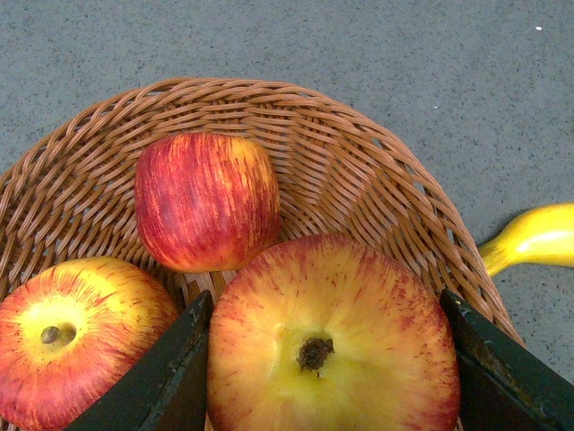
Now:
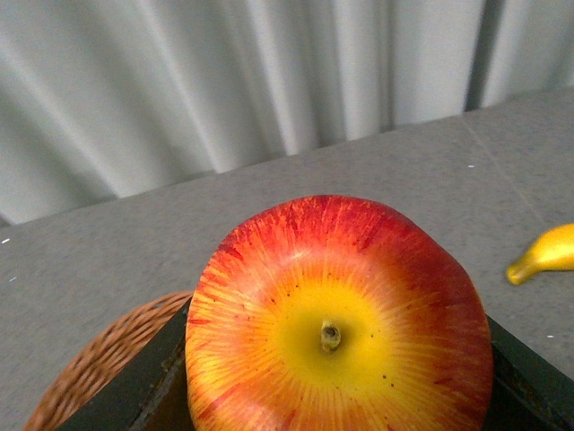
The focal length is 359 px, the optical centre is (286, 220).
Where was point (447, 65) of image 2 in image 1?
out of view
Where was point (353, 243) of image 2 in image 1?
moved
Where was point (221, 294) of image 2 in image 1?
moved
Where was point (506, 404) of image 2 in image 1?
on the gripper
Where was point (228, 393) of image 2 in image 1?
moved
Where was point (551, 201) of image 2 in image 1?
out of view
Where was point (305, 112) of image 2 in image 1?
out of view
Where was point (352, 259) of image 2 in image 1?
moved
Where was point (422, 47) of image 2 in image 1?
out of view
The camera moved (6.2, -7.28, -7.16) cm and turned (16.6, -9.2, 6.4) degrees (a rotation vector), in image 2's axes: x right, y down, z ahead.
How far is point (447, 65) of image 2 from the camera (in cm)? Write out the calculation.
Same point in image 1: out of view, so can't triangulate
Estimated depth ≈ 42.1 cm
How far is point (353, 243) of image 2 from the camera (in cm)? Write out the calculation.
Same point in image 1: it moved, so can't triangulate
Estimated depth ≈ 7.0 cm
